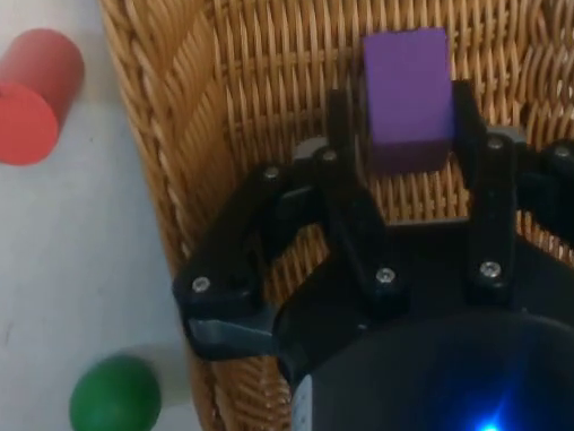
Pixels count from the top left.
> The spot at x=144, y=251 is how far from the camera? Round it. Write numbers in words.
thirty-three centimetres
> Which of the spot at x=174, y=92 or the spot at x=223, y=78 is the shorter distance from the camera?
the spot at x=174, y=92
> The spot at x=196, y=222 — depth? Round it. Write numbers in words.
twenty-five centimetres
